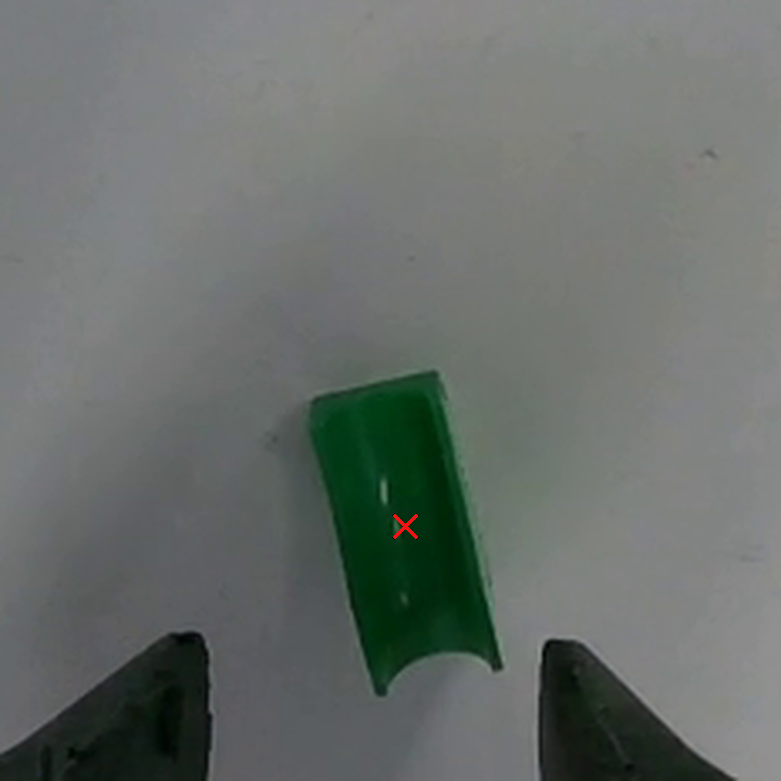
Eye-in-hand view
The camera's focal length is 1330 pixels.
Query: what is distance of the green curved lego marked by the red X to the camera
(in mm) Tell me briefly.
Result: It's roughly 159 millimetres from the lens.
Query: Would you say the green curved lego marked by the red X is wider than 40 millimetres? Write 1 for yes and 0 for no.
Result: 0
